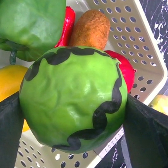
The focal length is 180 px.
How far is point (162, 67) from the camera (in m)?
0.235
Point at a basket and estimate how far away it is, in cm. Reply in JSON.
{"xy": [135, 27], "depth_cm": 21.3}
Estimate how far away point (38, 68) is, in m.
0.109
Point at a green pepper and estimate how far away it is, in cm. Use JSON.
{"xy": [28, 14], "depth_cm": 15.0}
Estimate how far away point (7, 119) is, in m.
0.095
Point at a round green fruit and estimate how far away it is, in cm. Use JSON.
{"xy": [69, 76], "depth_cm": 10.0}
